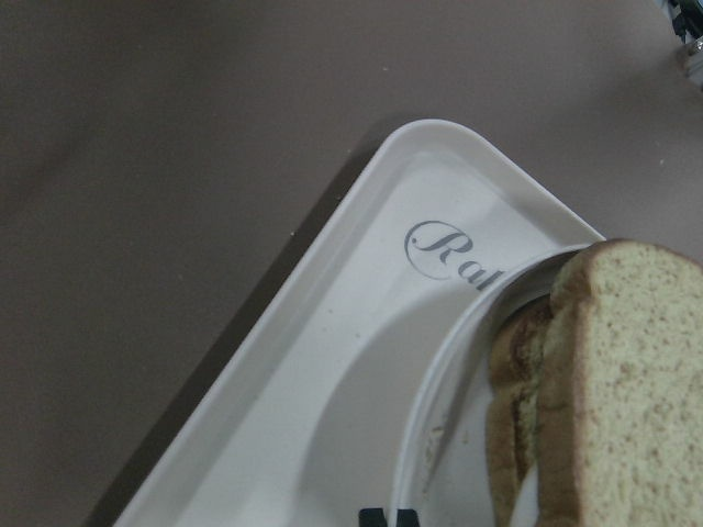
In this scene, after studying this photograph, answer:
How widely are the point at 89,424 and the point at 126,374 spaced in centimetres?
1.7

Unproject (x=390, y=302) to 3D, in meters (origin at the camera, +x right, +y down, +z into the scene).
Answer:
(0.015, 0.014, 0.194)

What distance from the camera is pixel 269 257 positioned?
7.22 inches

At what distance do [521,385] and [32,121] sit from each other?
0.187 metres

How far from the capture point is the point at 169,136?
0.182 metres

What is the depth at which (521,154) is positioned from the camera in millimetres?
242

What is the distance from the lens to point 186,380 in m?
0.162

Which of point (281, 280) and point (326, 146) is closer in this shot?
point (281, 280)

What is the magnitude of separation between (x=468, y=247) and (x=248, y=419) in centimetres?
11.1

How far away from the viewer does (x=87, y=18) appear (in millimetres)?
182

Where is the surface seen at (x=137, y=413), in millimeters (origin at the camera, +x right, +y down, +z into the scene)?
(-65, 45, 155)

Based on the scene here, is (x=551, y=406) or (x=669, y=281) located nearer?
(x=551, y=406)

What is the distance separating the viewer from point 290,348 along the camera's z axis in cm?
17.5

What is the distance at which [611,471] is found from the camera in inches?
5.81

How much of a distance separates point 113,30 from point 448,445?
0.193 metres

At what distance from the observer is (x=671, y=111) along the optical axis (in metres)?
0.295

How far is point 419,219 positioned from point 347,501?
0.108m

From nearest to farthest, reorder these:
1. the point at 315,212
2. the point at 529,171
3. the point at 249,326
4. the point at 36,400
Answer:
the point at 36,400 < the point at 249,326 < the point at 315,212 < the point at 529,171

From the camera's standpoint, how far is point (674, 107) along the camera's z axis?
0.297m

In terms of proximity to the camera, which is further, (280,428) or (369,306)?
(369,306)

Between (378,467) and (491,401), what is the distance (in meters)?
0.049

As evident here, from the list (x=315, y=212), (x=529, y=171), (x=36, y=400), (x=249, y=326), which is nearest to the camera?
(x=36, y=400)

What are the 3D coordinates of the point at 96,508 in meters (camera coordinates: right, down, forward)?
(-0.073, 0.069, 0.145)
